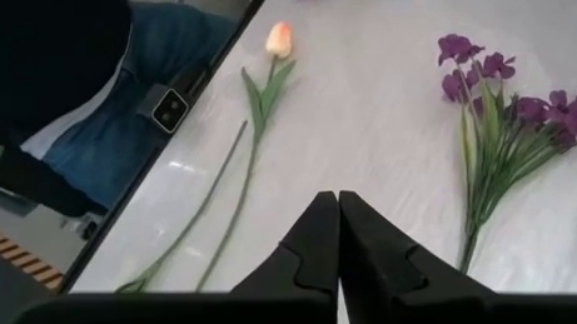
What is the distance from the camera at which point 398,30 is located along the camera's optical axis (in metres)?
0.493

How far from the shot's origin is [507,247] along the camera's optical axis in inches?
14.12

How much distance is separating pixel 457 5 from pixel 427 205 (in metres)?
0.267

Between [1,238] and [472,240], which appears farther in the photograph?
[1,238]

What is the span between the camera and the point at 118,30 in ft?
2.610

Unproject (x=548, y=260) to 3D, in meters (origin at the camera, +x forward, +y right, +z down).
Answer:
(0.346, 0.225, 0.085)

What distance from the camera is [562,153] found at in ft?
1.240

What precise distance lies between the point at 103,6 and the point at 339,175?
62.8 cm

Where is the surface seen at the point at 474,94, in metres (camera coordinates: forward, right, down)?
(0.424, 0.200, -0.072)

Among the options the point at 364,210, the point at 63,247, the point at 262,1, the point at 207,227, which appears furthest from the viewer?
the point at 63,247

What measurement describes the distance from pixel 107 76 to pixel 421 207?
0.647 metres

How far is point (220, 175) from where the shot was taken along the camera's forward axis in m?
0.462

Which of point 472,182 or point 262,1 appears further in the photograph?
point 262,1

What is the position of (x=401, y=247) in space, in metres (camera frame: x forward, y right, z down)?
(0.073, 0.020, 0.015)

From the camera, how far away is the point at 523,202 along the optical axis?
0.371 meters

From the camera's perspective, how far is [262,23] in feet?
1.812

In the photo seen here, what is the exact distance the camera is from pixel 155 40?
2.692ft

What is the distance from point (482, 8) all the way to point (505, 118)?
0.550ft

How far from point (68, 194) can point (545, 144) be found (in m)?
0.857

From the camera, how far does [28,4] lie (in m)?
0.660

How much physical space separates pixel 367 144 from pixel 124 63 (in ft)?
1.937

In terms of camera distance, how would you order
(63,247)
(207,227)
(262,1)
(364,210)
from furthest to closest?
1. (63,247)
2. (262,1)
3. (207,227)
4. (364,210)
